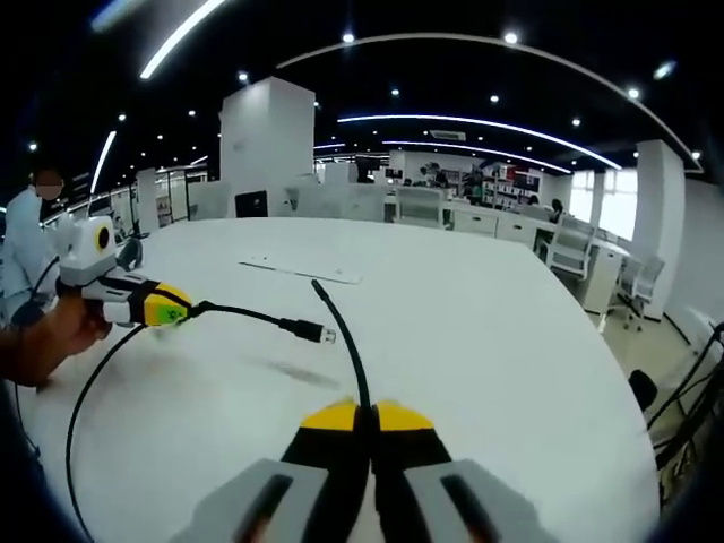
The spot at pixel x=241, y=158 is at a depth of 2.62 meters.
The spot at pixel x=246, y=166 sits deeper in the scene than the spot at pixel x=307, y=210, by 1.45 meters.
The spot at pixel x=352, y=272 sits 0.47 meters from the camera.
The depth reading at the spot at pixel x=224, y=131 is 2.51 meters.
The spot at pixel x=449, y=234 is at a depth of 0.85 meters.
